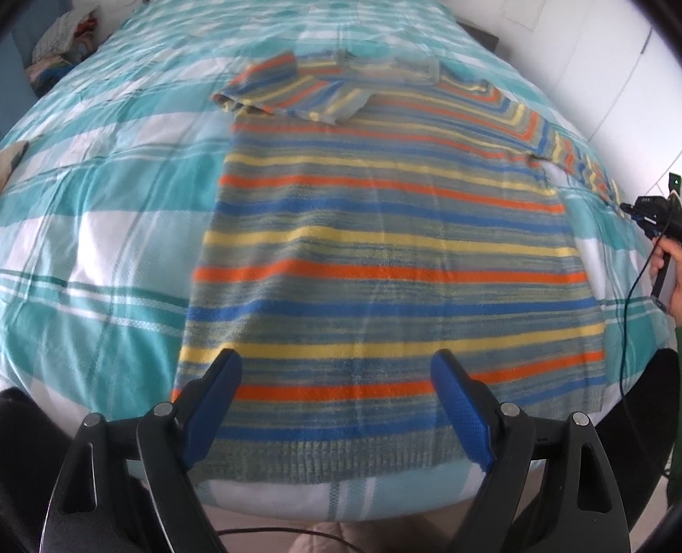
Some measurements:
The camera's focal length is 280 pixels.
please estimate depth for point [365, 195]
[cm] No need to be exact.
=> 20 centimetres, roughly.
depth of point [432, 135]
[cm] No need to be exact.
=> The depth is 24 centimetres.
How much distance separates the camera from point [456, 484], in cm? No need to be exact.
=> Somewhere near 13 centimetres.
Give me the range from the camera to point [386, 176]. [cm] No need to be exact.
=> Maybe 21 centimetres.
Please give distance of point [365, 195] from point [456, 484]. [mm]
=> It's about 214 millimetres.
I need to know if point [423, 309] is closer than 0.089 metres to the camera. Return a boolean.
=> false
